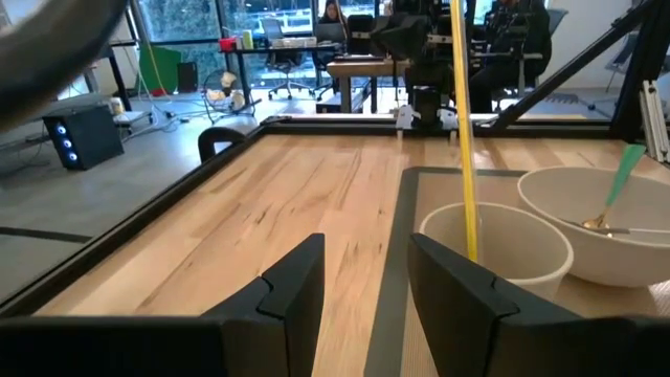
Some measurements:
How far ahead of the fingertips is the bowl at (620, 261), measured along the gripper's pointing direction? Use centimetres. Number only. 12.8
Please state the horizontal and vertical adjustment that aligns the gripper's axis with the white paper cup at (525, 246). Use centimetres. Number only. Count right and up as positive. (11.1, -5.2)
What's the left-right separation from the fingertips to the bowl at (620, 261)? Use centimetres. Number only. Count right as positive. 20.6
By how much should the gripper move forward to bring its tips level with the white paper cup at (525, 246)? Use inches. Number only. 3.8
